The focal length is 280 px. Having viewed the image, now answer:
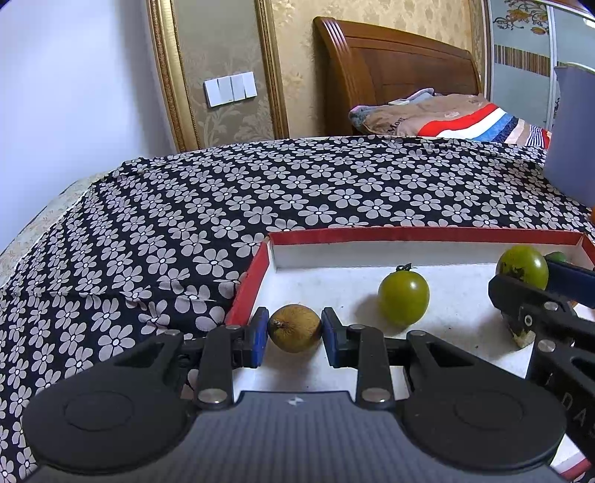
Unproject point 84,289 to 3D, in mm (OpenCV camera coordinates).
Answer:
(-220, 44, 230)

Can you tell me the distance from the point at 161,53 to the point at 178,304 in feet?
2.508

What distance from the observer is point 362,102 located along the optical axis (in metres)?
1.014

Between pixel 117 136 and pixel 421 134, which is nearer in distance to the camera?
pixel 117 136

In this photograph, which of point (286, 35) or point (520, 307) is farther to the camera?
point (286, 35)

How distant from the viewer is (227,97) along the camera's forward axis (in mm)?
781

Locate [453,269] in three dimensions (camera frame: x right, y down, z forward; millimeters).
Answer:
(129, 18, 199)

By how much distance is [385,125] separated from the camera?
2.889 ft

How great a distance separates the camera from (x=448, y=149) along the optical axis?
407 mm

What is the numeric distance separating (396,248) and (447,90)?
183.4 cm

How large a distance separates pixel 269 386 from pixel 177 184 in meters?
0.358

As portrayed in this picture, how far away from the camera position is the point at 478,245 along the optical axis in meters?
0.190

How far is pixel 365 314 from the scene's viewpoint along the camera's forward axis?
0.181m

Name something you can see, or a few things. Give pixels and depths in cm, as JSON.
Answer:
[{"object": "smaller green tomato", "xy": [403, 297], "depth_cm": 15.7}, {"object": "small brown fruit", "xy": [294, 327], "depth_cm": 13.8}, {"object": "held tomato", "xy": [523, 266], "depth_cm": 10.8}, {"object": "red-rimmed white tray", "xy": [409, 235], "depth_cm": 19.5}]

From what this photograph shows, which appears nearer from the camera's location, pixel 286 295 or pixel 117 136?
pixel 286 295

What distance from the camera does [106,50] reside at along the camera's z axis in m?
0.531

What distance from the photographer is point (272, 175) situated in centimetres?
38.0

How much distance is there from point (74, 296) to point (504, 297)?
1.179ft
